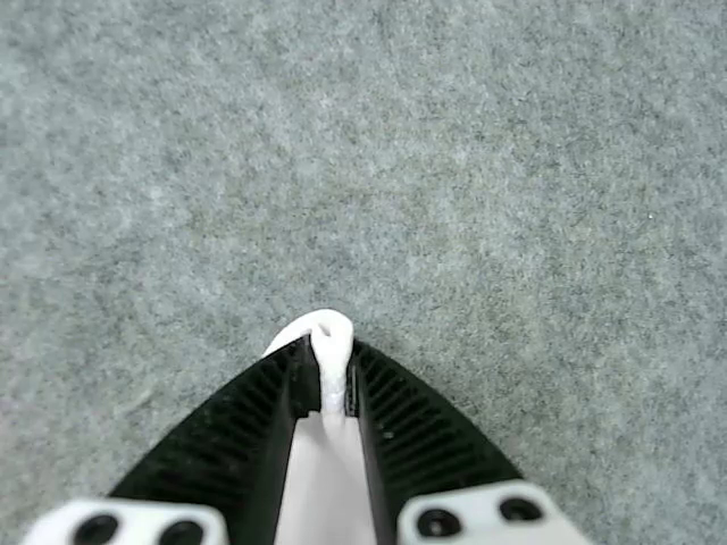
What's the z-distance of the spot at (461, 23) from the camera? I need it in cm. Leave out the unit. 17.3
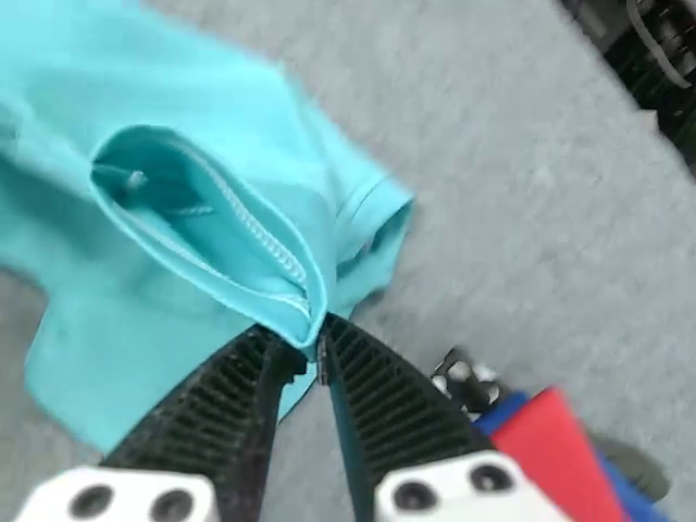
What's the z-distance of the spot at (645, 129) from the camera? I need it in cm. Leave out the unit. 36.9
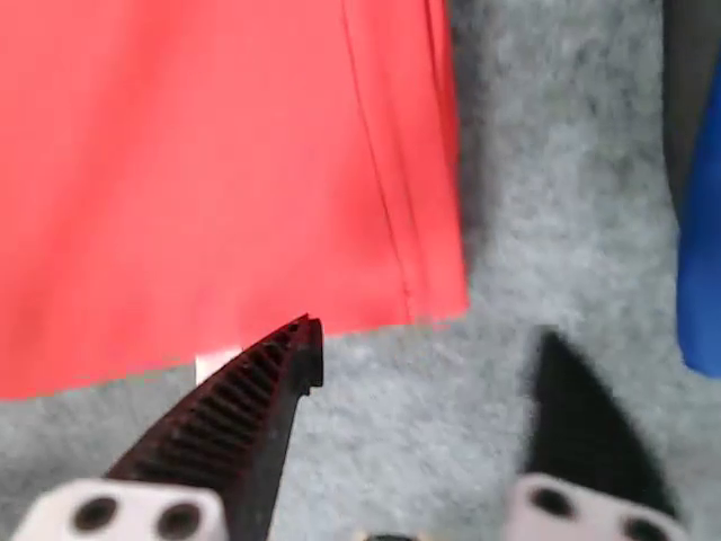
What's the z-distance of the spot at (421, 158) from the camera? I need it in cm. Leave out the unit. 14.6
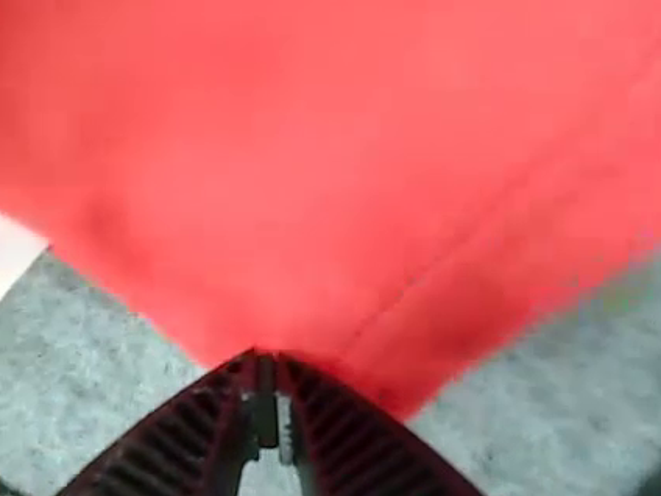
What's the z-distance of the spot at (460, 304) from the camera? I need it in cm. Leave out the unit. 14.2
